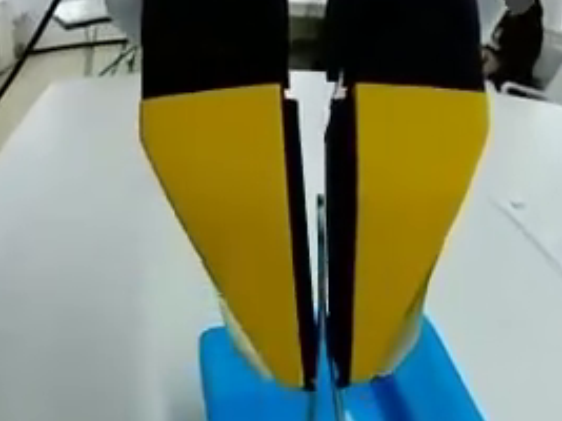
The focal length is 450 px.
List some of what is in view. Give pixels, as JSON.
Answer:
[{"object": "tweezers", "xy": [323, 285]}]

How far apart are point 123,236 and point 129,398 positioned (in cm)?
15.9

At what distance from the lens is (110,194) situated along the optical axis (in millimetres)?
408

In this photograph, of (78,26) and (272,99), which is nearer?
(272,99)

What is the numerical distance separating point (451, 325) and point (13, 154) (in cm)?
51.1

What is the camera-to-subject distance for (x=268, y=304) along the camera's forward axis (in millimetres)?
66

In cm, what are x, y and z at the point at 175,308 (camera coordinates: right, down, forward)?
(-7.2, 6.4, 29.0)

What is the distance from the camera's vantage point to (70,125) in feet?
1.820

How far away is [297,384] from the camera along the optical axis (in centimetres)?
6.8

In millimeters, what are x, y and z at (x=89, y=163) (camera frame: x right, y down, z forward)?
(-212, -57, 461)

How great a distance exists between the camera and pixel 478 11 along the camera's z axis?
67 millimetres

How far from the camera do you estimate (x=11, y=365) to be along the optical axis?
0.767ft

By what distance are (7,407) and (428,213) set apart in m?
0.260

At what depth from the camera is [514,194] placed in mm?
480

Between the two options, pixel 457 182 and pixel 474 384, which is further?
pixel 474 384

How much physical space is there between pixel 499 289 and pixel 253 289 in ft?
1.077

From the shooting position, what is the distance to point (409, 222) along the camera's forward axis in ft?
0.209

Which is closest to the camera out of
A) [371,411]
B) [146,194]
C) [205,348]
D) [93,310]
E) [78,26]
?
[205,348]
